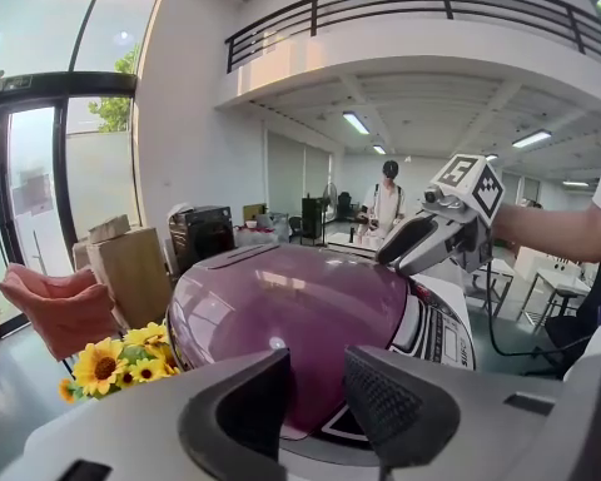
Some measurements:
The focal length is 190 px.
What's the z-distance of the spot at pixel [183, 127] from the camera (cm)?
roughly 226.3 centimetres

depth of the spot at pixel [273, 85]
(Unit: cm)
roughly 204.4 centimetres

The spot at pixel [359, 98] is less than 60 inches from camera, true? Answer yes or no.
no

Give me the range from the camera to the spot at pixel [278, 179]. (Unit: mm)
roughly 4266 millimetres

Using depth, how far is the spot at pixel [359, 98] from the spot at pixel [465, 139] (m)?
roughly 2.811 metres

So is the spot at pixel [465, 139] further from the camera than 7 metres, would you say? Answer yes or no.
no

